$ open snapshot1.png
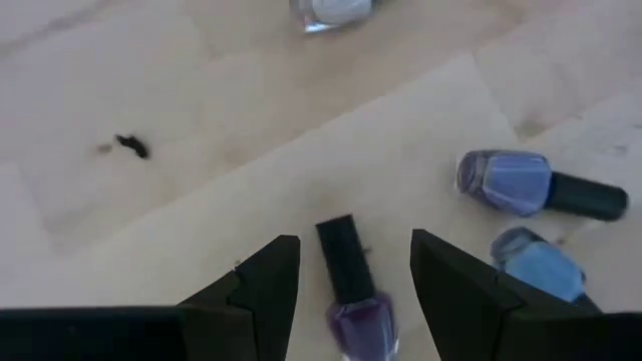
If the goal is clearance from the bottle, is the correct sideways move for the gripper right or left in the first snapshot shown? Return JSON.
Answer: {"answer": "left"}
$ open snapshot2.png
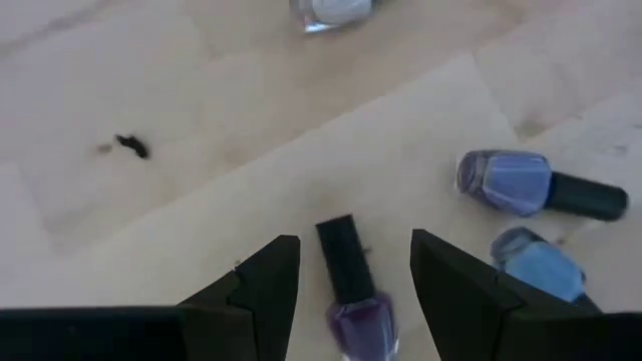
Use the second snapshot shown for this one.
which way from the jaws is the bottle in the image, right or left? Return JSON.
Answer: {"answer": "right"}
